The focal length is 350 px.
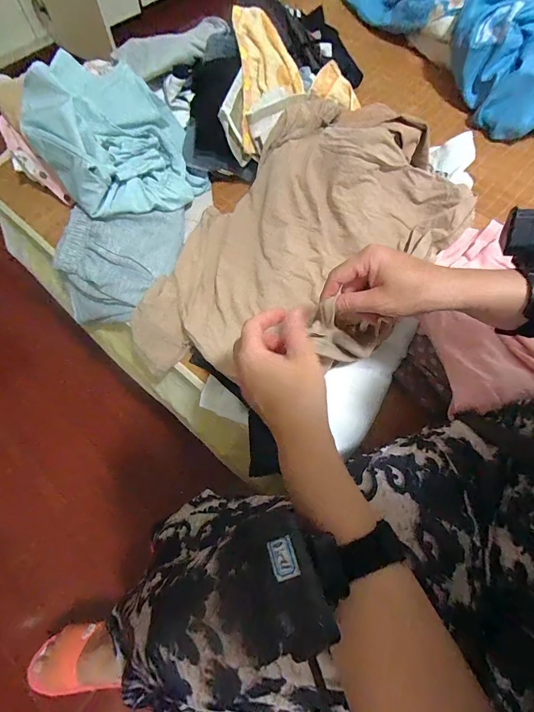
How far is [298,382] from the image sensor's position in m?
0.28

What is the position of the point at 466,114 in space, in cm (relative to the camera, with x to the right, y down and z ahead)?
(44.5, -53.9, 77.6)

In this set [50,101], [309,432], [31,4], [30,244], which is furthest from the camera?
[31,4]

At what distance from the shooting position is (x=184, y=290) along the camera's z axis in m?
0.55

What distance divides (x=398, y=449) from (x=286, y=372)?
0.15 meters

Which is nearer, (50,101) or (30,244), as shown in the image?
(50,101)

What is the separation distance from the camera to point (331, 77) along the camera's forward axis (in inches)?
26.07

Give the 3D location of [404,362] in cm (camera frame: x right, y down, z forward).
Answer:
(20.3, 0.9, 51.1)

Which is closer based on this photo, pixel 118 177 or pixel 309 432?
pixel 309 432

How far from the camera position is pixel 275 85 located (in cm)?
58.2

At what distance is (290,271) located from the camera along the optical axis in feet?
1.76

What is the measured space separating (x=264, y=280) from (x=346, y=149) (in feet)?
0.75

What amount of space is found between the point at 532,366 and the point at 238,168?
22.26 inches

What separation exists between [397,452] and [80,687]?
1.989 feet

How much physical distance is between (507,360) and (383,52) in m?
0.97

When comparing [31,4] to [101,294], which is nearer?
[101,294]

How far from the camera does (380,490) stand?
0.998 ft

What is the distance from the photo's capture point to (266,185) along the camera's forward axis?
583 millimetres

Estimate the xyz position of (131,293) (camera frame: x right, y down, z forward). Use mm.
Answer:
(-216, -100, 554)

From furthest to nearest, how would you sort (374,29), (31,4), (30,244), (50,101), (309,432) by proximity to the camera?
(31,4) > (374,29) > (30,244) > (50,101) > (309,432)

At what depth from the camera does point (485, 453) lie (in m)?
0.34

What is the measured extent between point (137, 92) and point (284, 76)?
251 mm

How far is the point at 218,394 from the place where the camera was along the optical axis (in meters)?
0.52
